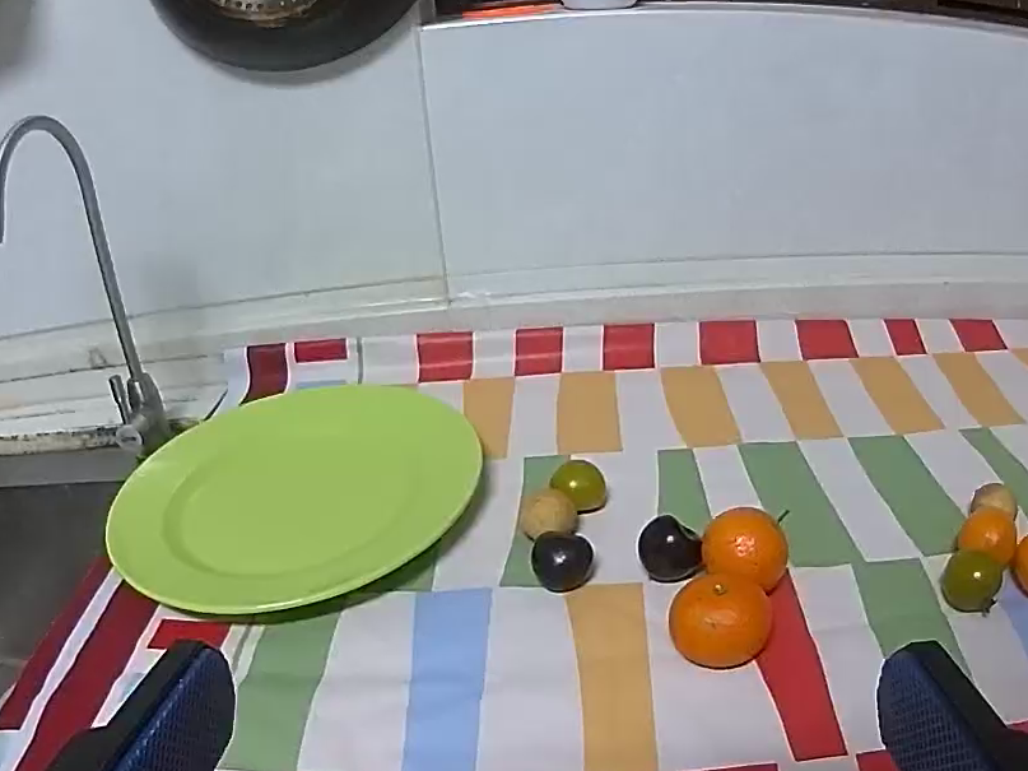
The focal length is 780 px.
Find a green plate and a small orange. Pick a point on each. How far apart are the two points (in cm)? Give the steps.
Green plate: pixel (284, 504), depth ≈ 42.1 cm
Small orange: pixel (744, 544), depth ≈ 32.7 cm
Difference across the image ≈ 23.3 cm
Depth difference = 42.1 - 32.7 = 9.4 cm
Straight-line distance = √(difference across the image² + depth difference²) = √(23.3² + 9.4²) = 25.1 cm
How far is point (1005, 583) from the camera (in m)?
0.326
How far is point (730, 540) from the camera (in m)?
0.330
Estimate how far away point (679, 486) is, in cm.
42.3
